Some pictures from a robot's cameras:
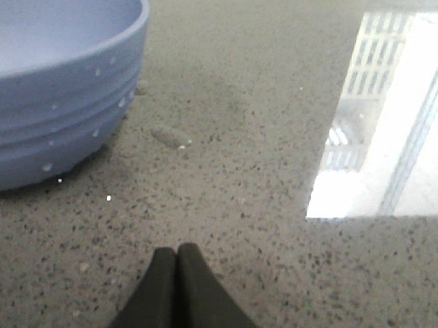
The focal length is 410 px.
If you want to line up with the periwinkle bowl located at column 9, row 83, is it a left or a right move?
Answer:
Left.
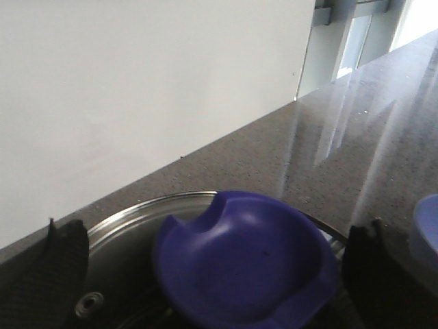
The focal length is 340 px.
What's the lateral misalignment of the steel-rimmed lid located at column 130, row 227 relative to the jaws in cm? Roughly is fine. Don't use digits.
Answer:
Left: five centimetres.
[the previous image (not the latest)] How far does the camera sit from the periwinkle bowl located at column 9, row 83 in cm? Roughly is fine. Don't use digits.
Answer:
Twelve centimetres.
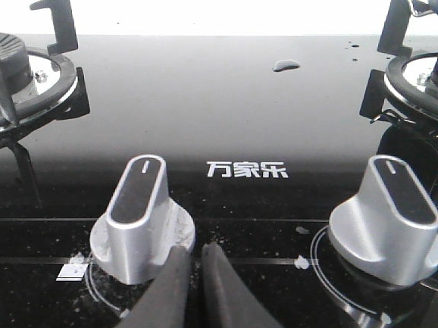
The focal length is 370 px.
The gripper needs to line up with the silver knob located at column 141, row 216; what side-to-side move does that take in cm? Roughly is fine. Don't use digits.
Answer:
Left: two centimetres.
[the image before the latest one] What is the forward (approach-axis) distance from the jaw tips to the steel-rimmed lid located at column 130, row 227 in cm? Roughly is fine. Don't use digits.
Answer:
Six centimetres.
